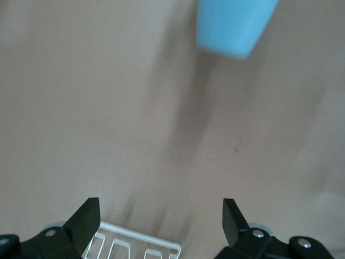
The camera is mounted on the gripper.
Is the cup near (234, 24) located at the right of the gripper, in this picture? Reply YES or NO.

YES

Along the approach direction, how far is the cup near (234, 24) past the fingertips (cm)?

12.7

